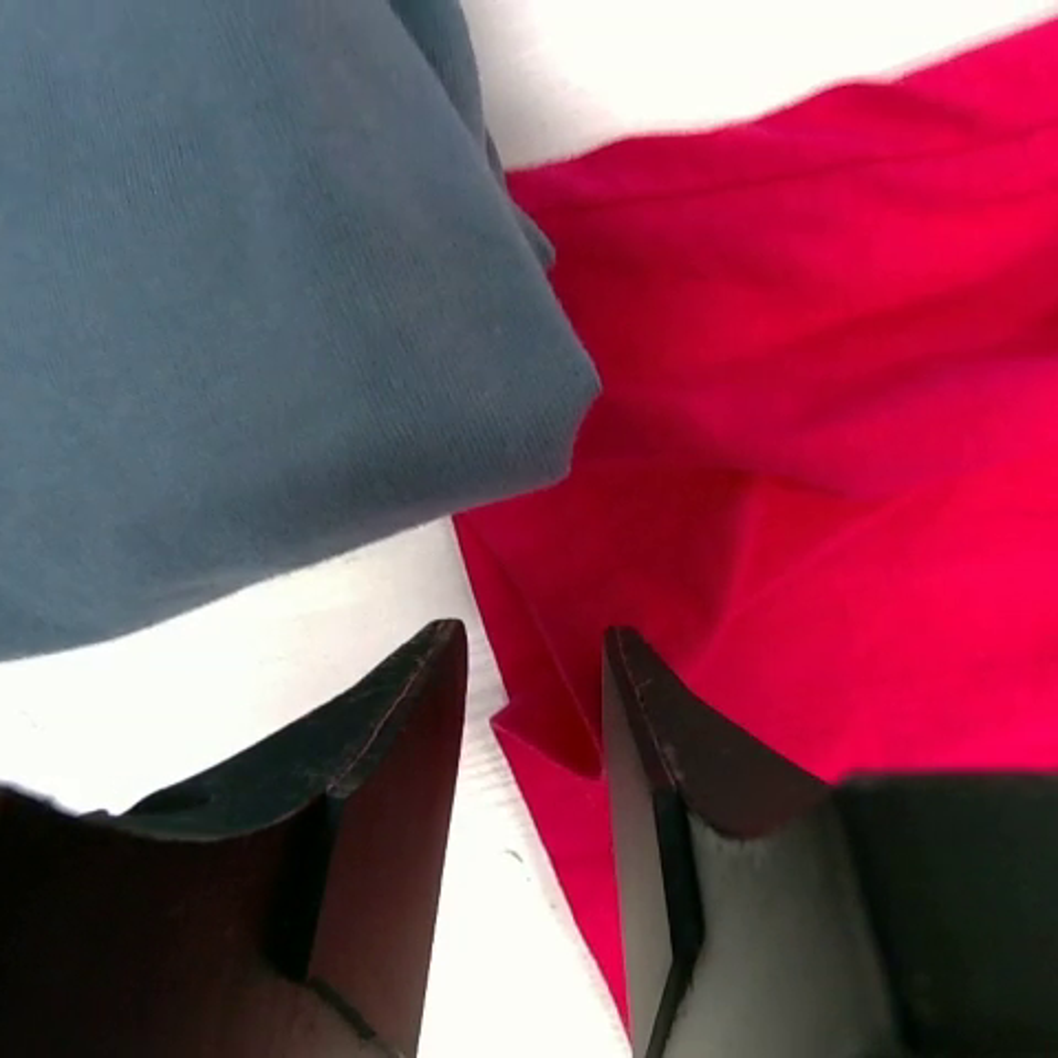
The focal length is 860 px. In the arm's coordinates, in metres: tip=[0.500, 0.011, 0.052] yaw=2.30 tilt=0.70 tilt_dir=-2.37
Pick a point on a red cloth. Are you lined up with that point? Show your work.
Red cloth: at (922, 486)
Spot straight below the gripper: (540, 609)
Offset right in the image ≈ 0.072 m
Offset up in the image ≈ 0.025 m
Image right, in the arm's axes = (cos(yaw), sin(yaw)) = (cos(2.30), sin(2.30)) = (-0.666, 0.746)
Image up, in the arm's axes = (-sin(yaw), cos(yaw)) = (-0.746, -0.666)
Move = offset right × image right + offset up × image up = 0.072 × (-0.666, 0.746) + 0.025 × (-0.746, -0.666) = (-0.067, 0.037) m
Target = tip + move = (0.500, 0.011) + (-0.067, 0.037) = (0.433, 0.048) m
Distance to move = √((-0.067)² + 0.037²) = 0.077 m
Lined up (within 0.02 m)? 0.077 ≥ 0.02, so no
